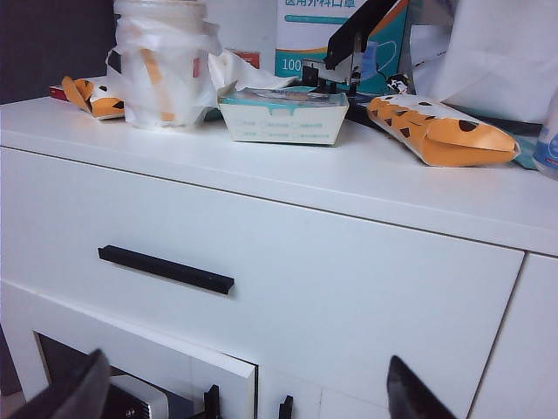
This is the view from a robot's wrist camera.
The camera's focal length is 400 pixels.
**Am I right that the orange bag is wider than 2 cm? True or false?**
true

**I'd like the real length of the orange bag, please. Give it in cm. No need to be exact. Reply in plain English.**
The span of the orange bag along its longest direction is 15 cm.

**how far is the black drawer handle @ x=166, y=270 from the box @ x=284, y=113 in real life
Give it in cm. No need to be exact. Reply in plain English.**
The direct distance between the box and the black drawer handle works out to 19 cm.

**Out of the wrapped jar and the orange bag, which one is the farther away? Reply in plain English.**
Of the wrapped jar and the orange bag, the more distant from the viewpoint is the wrapped jar.

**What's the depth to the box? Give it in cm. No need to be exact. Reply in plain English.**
The camera's distance to the box comes out to 37 cm.

